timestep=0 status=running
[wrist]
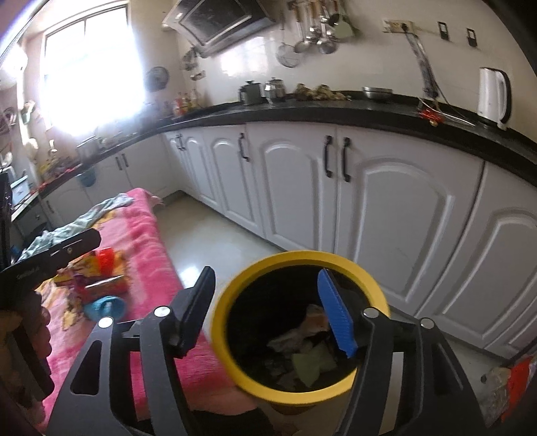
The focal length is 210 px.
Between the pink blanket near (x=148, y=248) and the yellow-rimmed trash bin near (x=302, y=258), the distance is 12.3 inches.
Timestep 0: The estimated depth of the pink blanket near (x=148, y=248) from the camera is 14.8 inches.
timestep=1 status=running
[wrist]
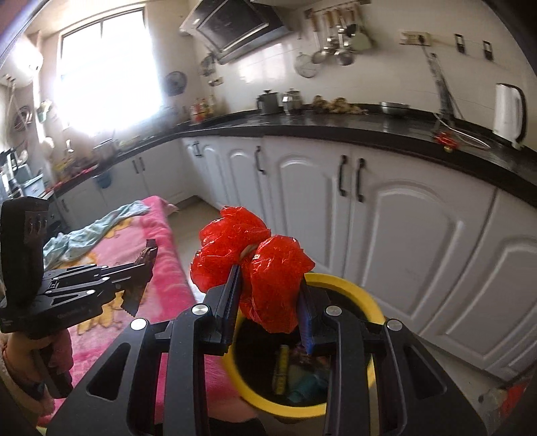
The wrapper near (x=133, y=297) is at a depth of 6.4 inches.
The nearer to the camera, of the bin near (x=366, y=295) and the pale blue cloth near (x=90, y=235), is the bin.
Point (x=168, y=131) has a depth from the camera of 71.0 inches.
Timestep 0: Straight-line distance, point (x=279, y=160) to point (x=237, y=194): 16.3 inches.
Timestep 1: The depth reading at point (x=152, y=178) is 63.1 inches.
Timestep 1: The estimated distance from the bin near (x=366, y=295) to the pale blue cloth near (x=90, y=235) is 33.0 inches.
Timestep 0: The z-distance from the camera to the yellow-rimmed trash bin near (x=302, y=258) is 14.7 inches.
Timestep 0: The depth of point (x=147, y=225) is 17.8 inches.
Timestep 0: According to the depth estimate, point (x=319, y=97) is 32.3 inches from the camera.
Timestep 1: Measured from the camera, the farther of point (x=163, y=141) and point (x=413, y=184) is point (x=163, y=141).
